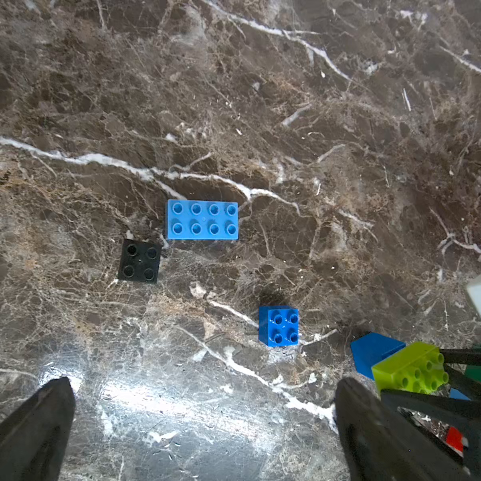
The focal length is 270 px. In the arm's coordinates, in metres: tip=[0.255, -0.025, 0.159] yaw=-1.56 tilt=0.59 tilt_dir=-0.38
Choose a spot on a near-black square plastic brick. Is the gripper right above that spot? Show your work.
Near-black square plastic brick: pixel (138, 267)
Spot straight below the gripper: (158, 312)
Gap right in the image ≈ -0.018 m
Gap up in the image ≈ 0.038 m
Image right, in the arm's axes = (cos(yaw), sin(yaw)) = (cos(-1.56), sin(-1.56)) = (0.011, -1.000)
Image up, in the arm's axes = (-sin(yaw), cos(yaw)) = (1.000, 0.011)
Move = gap right · image right + gap up · image up = -0.018 · (0.011, -1.000) + 0.038 · (1.000, 0.011) = (0.038, 0.018) m
New position = tip + move = (0.255, -0.025) + (0.038, 0.018) = (0.293, -0.007) m
Length of the move = √(0.038² + 0.018²) = 0.042 m
Lined up (within 0.02 m)? 0.042 ≥ 0.02, so no
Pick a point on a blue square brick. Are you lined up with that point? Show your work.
Blue square brick: pixel (374, 346)
Spot straight below the gripper: (158, 312)
Gap right in the image ≈ 0.218 m
Gap up in the image ≈ -0.038 m
Image right, in the arm's axes = (cos(yaw), sin(yaw)) = (cos(-1.56), sin(-1.56)) = (0.011, -1.000)
Image up, in the arm's axes = (-sin(yaw), cos(yaw)) = (1.000, 0.011)
Move = gap right · image right + gap up · image up = 0.218 · (0.011, -1.000) + (-0.038) · (1.000, 0.011) = (-0.036, -0.218) m
New position = tip + move = (0.255, -0.025) + (-0.036, -0.218) = (0.219, -0.243) m
Length of the move = √((-0.036)² + (-0.218)²) = 0.221 m
Lined up (within 0.02 m)? 0.221 ≥ 0.02, so no
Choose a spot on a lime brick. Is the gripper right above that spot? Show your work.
Lime brick: pixel (411, 369)
Spot straight below the gripper: (158, 312)
Gap right in the image ≈ 0.210 m
Gap up in the image ≈ -0.043 m
Image right, in the arm's axes = (cos(yaw), sin(yaw)) = (cos(-1.56), sin(-1.56)) = (0.011, -1.000)
Image up, in the arm's axes = (-sin(yaw), cos(yaw)) = (1.000, 0.011)
Move = gap right · image right + gap up · image up = 0.210 · (0.011, -1.000) + (-0.043) · (1.000, 0.011) = (-0.041, -0.210) m
New position = tip + move = (0.255, -0.025) + (-0.041, -0.210) = (0.214, -0.235) m
Length of the move = √((-0.041)² + (-0.210)²) = 0.214 m
Lined up (within 0.02 m)? 0.214 ≥ 0.02, so no
